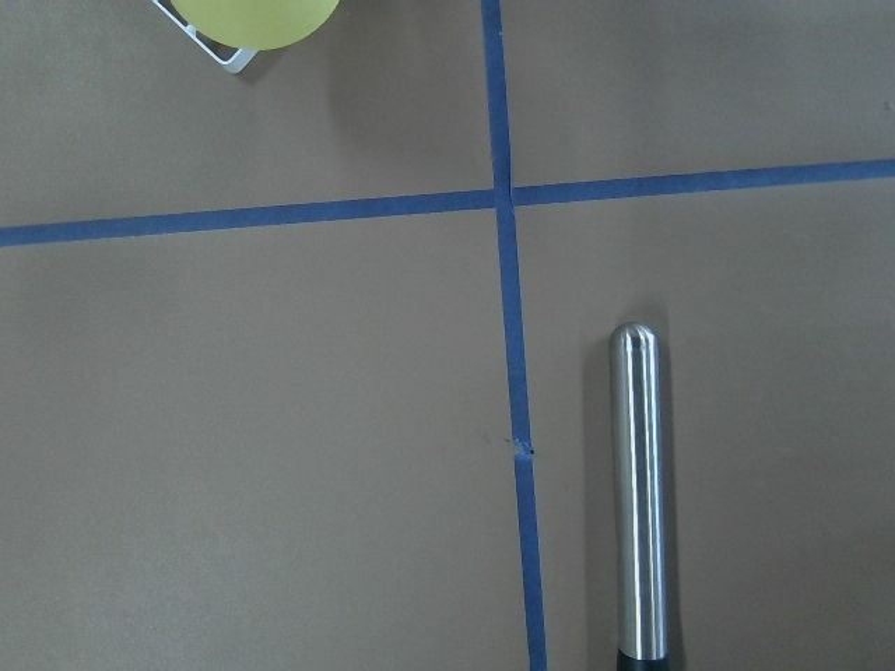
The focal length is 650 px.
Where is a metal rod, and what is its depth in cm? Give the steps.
Location: (635, 345)
Endpoints: (615, 496), (661, 495)
Span in pixels = sqrt((661 - 615)**2 + (496 - 495)**2) = 46 px
True span ~ 2.3 cm
Depth = focal length * true span / span in pixels = 650 * 2.3 / 46 = 32.5 cm
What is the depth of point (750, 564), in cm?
35.7
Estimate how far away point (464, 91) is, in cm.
33.9
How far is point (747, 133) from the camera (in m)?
0.341
